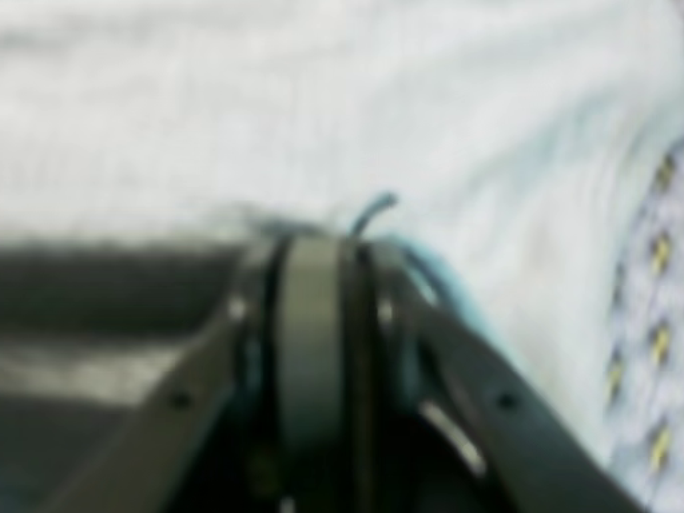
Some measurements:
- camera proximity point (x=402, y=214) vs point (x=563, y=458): point (x=563, y=458)
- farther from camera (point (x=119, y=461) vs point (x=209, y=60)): point (x=209, y=60)
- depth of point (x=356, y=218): 28.6 centimeters
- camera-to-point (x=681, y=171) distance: 32.1 centimeters
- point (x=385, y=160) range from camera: 30.3 centimeters
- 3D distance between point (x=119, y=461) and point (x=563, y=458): 4.4 centimeters
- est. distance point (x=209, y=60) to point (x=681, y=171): 20.7 centimeters
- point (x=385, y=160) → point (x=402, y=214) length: 2.6 centimeters
